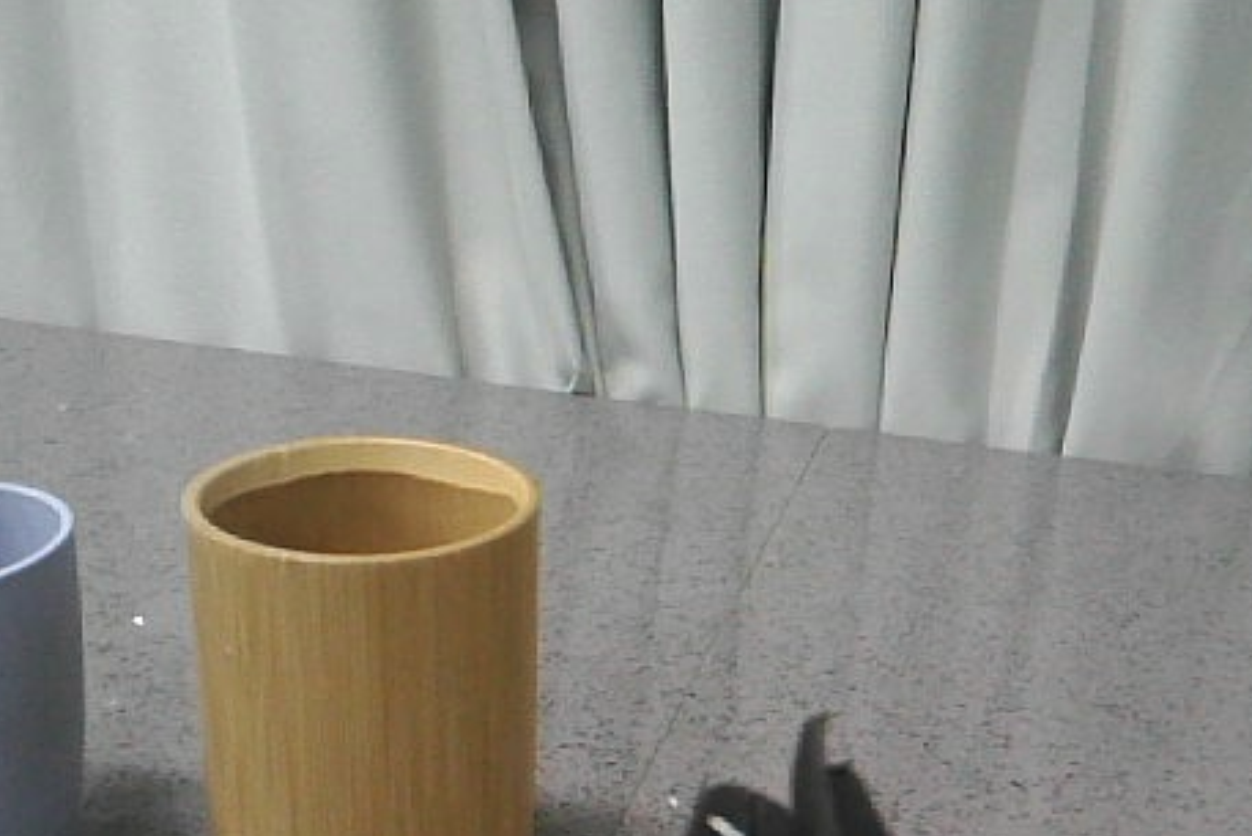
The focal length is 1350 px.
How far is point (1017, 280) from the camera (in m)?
0.767
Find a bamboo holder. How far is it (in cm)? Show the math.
Location: (362, 566)
Endpoints: (206, 737), (535, 737)
Size in the image = 535 - 206 = 329 px
True size ~ 7.6 cm
Depth = focal length * true size / size in the image = 1350 * 7.6 / 329 = 31.2 cm
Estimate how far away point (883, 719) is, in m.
0.495
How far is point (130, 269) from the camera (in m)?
0.873
